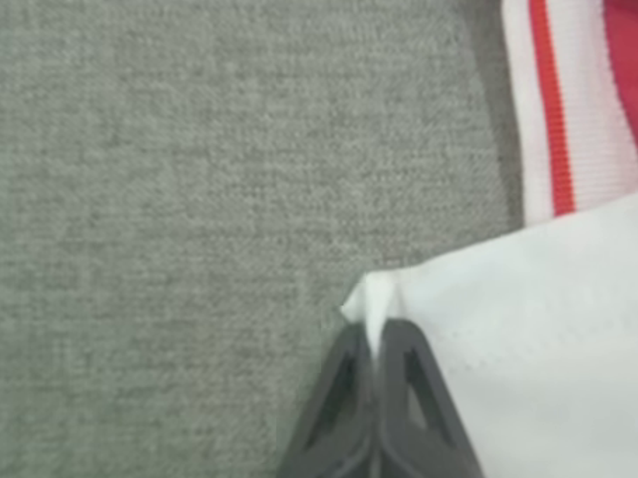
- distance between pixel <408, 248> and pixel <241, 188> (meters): 0.027
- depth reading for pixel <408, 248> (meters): 0.104
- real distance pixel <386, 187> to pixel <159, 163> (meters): 0.035
